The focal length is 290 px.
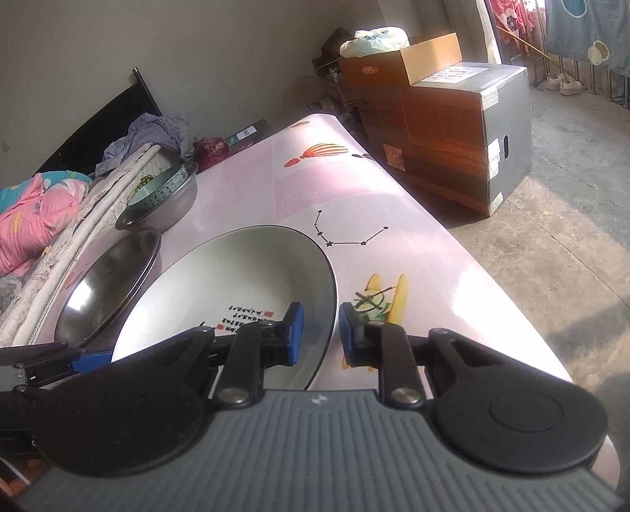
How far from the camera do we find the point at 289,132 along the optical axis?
1.703 feet

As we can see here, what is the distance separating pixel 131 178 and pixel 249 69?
3.441 ft

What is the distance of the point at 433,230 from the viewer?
0.219m

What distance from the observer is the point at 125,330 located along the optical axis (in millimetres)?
174

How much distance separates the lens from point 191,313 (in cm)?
20.2

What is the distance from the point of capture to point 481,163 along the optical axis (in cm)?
71.7

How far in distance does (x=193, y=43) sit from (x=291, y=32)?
62.4cm

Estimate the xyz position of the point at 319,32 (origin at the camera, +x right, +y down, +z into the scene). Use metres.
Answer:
(0.003, -1.318, 1.532)

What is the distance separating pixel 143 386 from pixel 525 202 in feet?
3.450

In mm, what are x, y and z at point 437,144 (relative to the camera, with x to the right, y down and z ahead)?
(367, -294, 827)

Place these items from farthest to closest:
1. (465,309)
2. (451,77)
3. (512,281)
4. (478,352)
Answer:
(451,77) > (512,281) > (465,309) > (478,352)

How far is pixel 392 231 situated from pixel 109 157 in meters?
1.804

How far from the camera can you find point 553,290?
557 millimetres

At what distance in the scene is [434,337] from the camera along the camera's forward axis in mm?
83

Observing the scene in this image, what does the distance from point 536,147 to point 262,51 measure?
1623 millimetres

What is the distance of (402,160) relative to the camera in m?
1.032

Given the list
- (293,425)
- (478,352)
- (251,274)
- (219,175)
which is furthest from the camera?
(219,175)

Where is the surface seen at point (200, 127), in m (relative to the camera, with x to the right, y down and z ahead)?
(-0.782, -0.740, 1.737)

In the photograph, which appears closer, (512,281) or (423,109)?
(512,281)

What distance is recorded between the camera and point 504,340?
12.9 centimetres

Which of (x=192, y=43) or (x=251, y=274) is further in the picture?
(x=192, y=43)

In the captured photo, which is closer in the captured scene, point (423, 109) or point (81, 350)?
point (81, 350)

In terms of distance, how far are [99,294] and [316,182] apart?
331 millimetres
